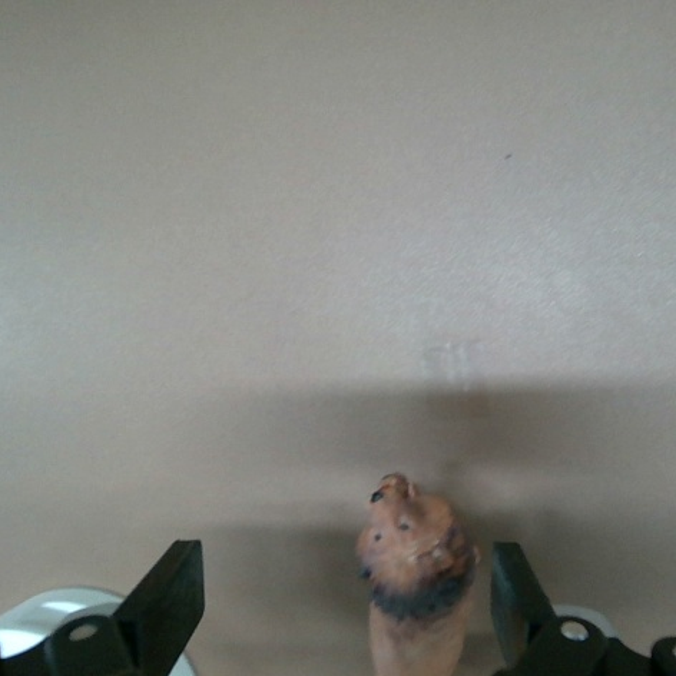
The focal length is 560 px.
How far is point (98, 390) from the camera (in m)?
0.243
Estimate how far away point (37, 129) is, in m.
0.247
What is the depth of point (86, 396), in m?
0.244
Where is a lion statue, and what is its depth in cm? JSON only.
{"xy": [414, 573], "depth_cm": 15.1}
